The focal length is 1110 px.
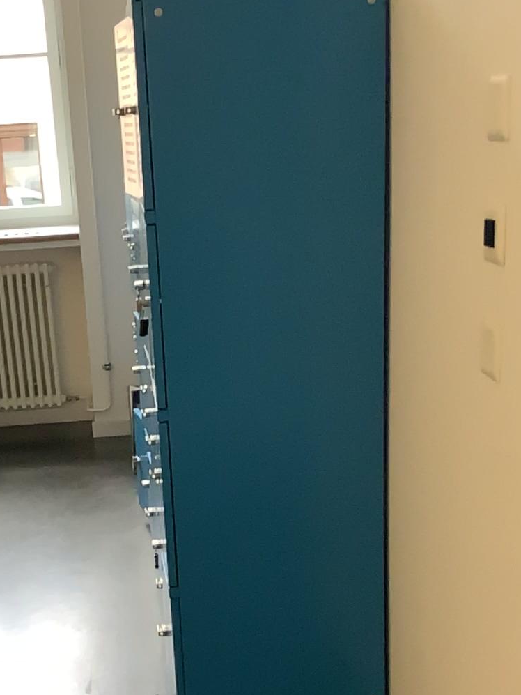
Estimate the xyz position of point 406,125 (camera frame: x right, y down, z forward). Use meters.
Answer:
(0.27, -0.41, 2.17)

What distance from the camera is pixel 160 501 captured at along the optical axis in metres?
2.44

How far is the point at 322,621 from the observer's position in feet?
8.35

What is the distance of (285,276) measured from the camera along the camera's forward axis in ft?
7.79

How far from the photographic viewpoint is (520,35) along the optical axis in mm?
1559

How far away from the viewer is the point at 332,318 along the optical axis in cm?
240

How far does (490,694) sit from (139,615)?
1.80 metres

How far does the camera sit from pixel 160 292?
92.9 inches

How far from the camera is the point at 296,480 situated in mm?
2467

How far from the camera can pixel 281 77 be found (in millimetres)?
2294

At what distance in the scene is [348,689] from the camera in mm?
2597

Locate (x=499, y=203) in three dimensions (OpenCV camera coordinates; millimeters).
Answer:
(348, -207, 1688)

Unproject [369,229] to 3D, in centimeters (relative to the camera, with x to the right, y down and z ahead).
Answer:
(23, -24, 238)

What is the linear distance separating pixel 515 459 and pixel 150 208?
1012mm

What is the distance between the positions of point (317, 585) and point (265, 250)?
0.77m
